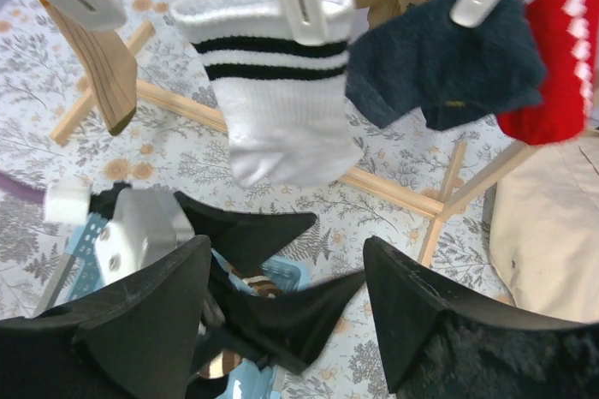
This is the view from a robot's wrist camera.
If you guide a person sharing the camera's view toward the red sock near 566,11 by clock directions, with 12 straight ahead, is it closer to 9 o'clock or 3 o'clock? Answer in JSON.
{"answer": "3 o'clock"}
If you covered the half of the photo that doesn't show the red sock near 566,11, which half would stay visible, right or left? Answer in JSON.
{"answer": "right"}
